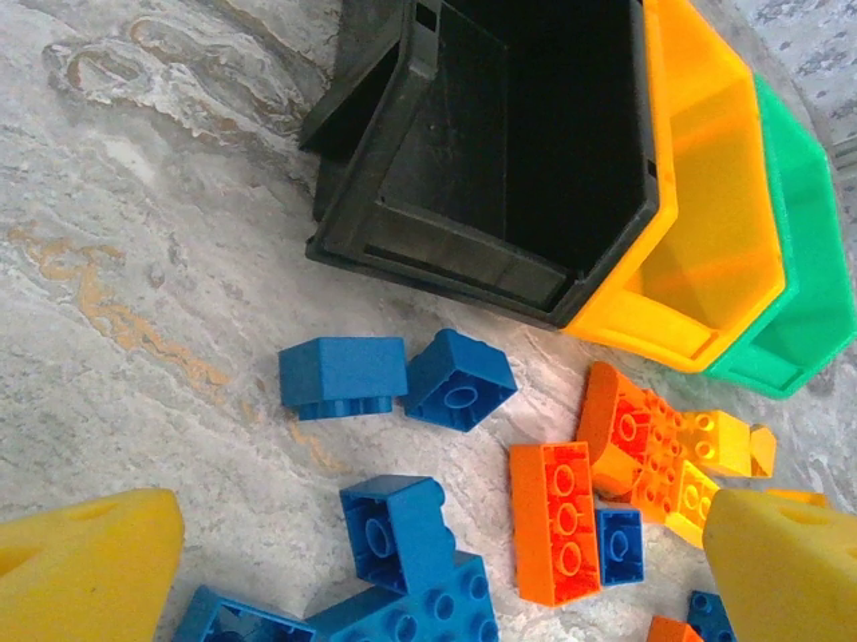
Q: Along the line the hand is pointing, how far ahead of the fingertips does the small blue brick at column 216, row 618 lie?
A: 0.8 inches
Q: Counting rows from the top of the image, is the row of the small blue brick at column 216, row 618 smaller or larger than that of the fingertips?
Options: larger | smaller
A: larger
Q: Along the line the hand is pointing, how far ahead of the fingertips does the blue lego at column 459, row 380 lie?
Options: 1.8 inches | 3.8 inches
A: 3.8 inches
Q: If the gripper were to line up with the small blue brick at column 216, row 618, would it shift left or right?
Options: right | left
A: left
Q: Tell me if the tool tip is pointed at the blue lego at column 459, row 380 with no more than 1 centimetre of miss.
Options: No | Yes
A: No
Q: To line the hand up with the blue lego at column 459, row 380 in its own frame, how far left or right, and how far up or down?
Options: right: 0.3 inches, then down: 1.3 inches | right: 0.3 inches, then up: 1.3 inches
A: right: 0.3 inches, then down: 1.3 inches
